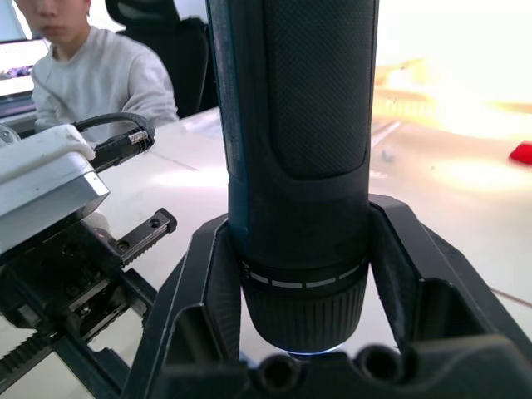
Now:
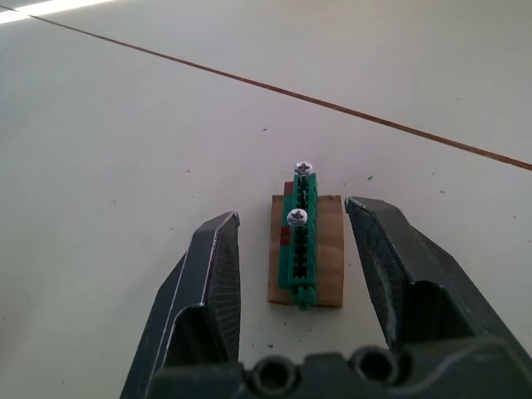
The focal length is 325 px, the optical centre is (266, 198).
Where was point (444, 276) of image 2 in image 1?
on the gripper
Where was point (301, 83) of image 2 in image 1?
hidden
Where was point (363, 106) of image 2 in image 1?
hidden
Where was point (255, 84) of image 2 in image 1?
hidden
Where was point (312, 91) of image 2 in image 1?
hidden
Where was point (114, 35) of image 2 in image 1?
hidden
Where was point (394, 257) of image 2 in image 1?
on the gripper
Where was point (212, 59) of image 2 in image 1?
hidden
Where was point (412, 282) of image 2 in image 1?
on the gripper
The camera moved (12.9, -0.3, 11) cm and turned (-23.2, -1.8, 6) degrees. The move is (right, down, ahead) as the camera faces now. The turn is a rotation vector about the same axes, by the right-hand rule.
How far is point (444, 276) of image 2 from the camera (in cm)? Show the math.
Same point in image 1: it moves with the camera, so can't triangulate
Estimated depth ~ 6.2 cm
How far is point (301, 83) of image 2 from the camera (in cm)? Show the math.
Same point in image 1: hidden, so can't triangulate
Estimated depth ~ 17.5 cm
